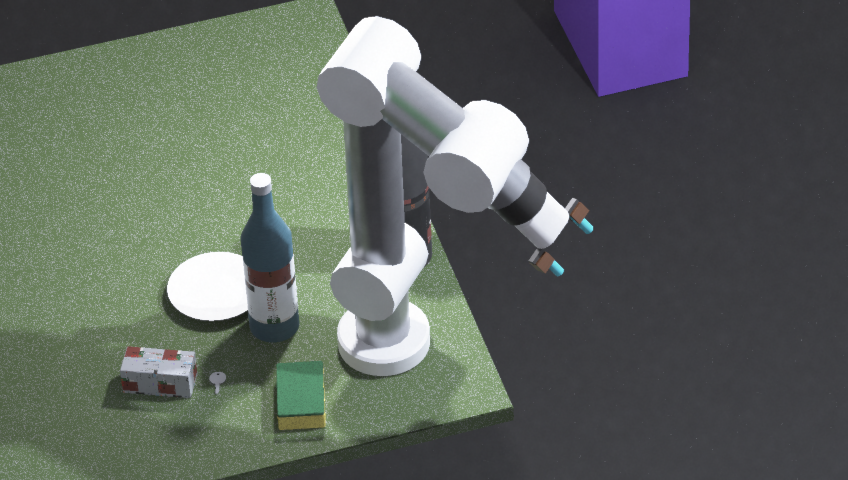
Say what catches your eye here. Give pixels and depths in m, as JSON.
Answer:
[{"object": "plate", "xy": [209, 286], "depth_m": 4.984}, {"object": "bottle", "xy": [269, 268], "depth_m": 4.789}]

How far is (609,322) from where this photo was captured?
5840mm

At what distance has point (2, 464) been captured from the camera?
15.551 ft

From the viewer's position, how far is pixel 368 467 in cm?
561.0

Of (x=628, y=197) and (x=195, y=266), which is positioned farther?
(x=628, y=197)

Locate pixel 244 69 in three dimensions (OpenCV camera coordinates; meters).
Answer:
(-0.297, -0.282, 5.351)

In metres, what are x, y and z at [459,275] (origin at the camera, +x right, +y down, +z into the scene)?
(0.065, 0.065, 5.940)

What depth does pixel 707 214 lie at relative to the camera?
19.789 feet

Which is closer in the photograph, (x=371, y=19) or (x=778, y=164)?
(x=371, y=19)

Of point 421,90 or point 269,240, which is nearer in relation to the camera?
point 421,90

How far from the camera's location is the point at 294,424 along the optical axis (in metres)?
4.760

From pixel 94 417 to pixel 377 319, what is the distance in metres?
0.446

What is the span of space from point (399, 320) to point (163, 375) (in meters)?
0.359

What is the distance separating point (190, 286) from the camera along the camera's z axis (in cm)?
498.4

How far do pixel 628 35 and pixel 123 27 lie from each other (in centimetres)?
103.4

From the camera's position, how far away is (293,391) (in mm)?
4778

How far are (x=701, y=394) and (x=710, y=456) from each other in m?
0.147

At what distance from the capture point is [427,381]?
482.9cm
